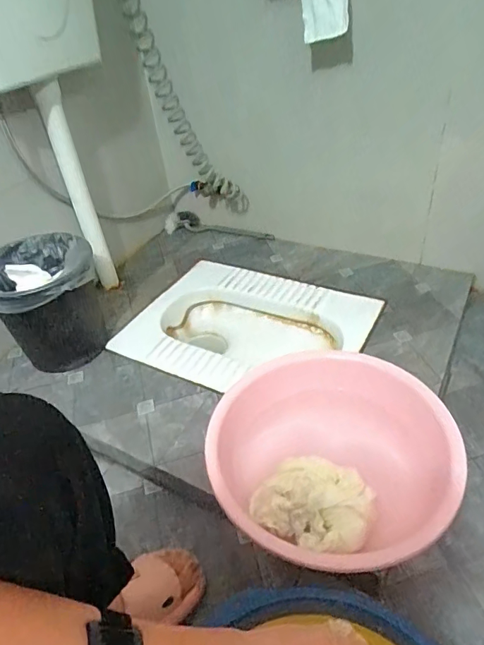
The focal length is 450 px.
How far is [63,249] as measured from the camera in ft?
3.539

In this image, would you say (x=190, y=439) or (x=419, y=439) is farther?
(x=190, y=439)

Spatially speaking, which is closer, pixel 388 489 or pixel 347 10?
pixel 388 489

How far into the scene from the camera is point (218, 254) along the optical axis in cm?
149.9

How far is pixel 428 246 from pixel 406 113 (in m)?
0.450

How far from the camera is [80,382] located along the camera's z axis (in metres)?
1.017

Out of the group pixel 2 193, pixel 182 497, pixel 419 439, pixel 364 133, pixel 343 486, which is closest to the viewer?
pixel 343 486

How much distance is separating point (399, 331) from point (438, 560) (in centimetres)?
48.5

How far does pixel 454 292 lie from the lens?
117.4cm

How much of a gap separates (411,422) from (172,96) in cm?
118.3

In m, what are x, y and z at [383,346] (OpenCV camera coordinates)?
(0.317, 0.054, 1.010)

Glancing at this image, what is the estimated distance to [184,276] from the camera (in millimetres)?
1294

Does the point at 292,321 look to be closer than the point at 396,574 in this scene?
No

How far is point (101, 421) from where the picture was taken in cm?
90.1

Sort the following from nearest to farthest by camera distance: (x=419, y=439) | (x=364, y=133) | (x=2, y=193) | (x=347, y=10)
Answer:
(x=419, y=439)
(x=347, y=10)
(x=2, y=193)
(x=364, y=133)

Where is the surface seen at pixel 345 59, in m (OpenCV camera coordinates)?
(0.271, -0.689, 1.184)

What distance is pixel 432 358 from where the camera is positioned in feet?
3.285

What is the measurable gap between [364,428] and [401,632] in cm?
31.9

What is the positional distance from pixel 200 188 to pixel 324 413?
3.279ft

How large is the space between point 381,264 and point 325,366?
1.906 ft

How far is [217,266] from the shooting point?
129.5cm

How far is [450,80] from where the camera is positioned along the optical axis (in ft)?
3.983

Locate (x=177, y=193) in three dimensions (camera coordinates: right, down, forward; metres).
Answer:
(-0.225, -0.448, 1.572)
